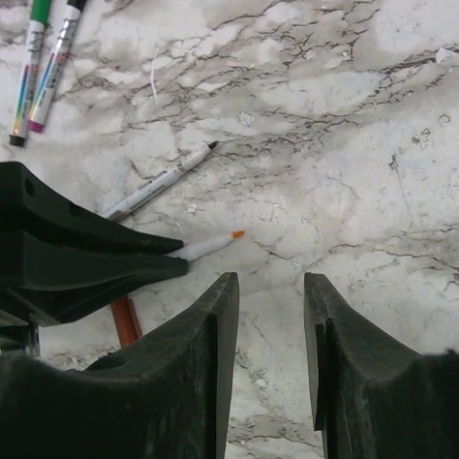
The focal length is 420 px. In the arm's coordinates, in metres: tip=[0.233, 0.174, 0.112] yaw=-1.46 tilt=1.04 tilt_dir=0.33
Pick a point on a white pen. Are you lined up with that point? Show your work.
White pen: at (169, 174)
Where the gripper would land if lowered vertically: (337, 282)
Gap right in the image ≈ -0.107 m
Gap up in the image ≈ 0.070 m
Image right, in the arm's axes = (cos(yaw), sin(yaw)) = (cos(-1.46), sin(-1.46)) = (0.111, -0.994)
Image up, in the arm's axes = (-sin(yaw), cos(yaw)) = (0.994, 0.111)
Move = gap right × image right + gap up × image up = -0.107 × (0.111, -0.994) + 0.070 × (0.994, 0.111) = (0.058, 0.114) m
Goal = tip + move = (0.233, 0.174) + (0.058, 0.114) = (0.291, 0.288) m
Length of the move = √(0.058² + 0.114²) = 0.128 m
Lined up (within 0.02 m)? 0.128 ≥ 0.02, so no
